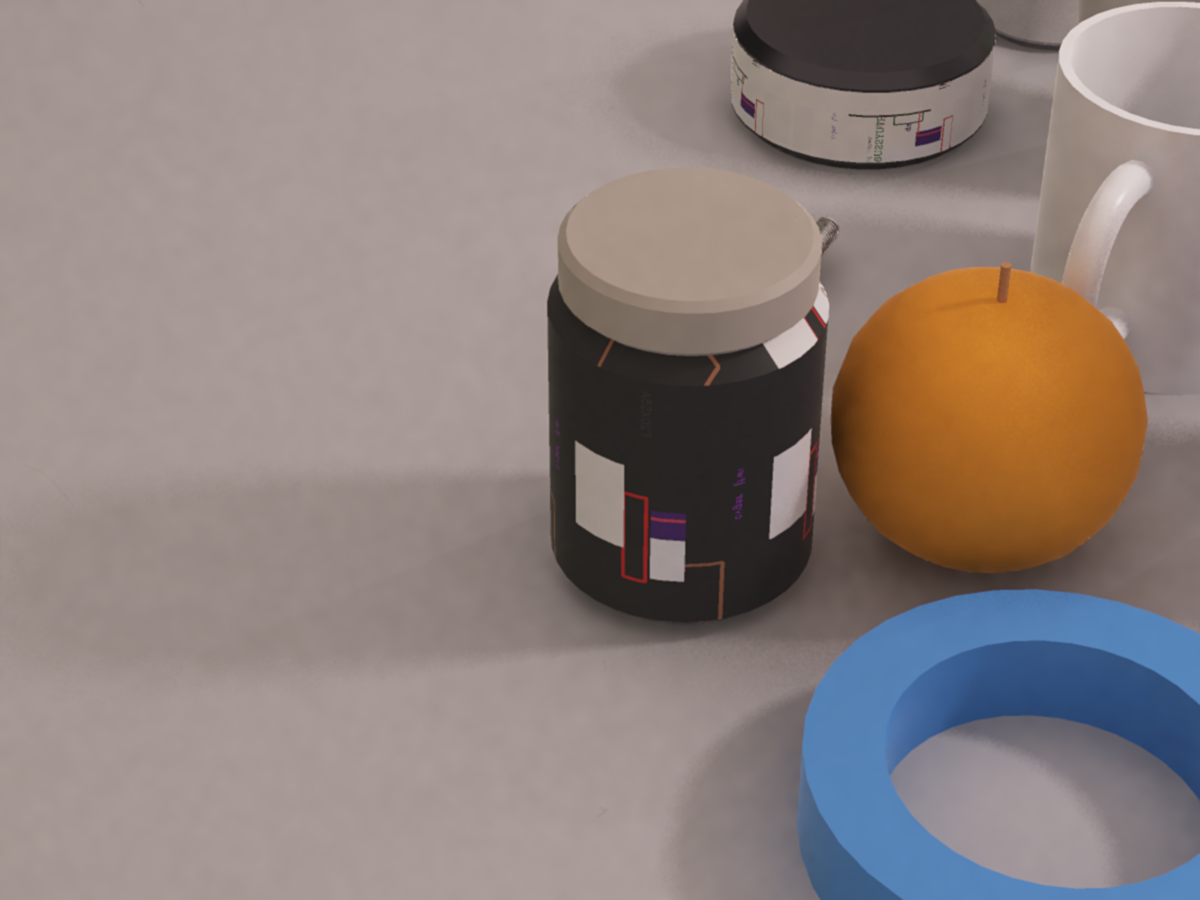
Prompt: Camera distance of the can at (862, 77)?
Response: roughly 0.745 meters

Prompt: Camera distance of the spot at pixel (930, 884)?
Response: roughly 0.495 meters

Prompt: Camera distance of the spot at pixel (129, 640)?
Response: roughly 0.590 meters

